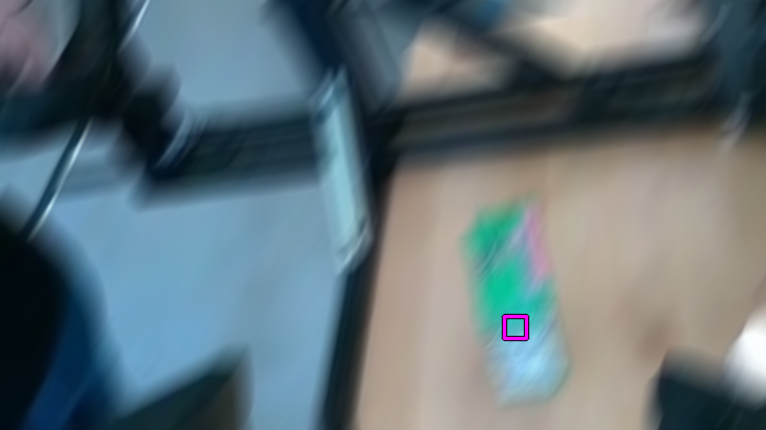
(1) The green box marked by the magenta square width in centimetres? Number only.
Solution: 3.8
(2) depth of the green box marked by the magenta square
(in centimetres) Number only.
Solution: 36.1
